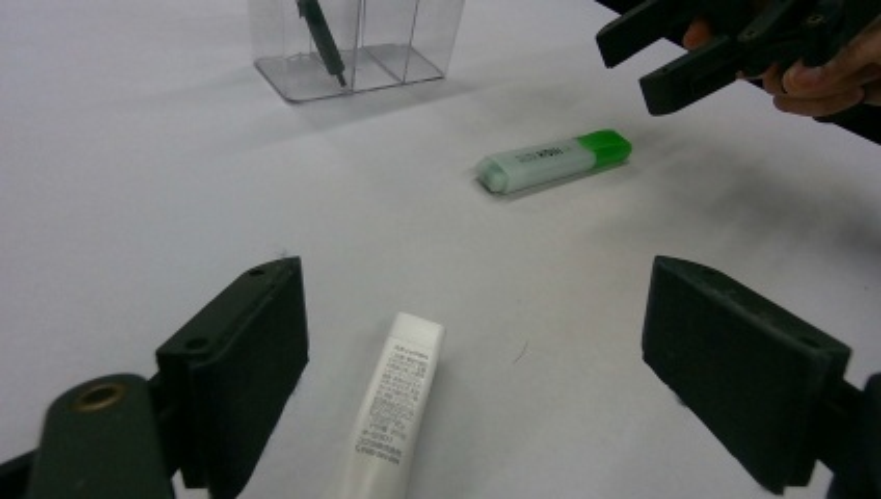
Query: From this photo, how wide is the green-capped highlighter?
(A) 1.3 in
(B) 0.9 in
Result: (B)
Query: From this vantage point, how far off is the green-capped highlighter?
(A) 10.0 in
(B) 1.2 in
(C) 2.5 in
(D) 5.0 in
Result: (A)
